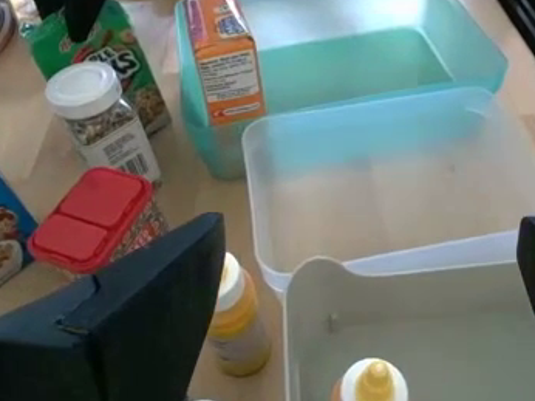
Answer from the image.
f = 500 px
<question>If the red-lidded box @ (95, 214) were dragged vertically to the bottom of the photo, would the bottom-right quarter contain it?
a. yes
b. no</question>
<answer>b</answer>
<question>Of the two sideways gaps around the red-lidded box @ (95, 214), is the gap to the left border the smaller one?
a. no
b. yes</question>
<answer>b</answer>
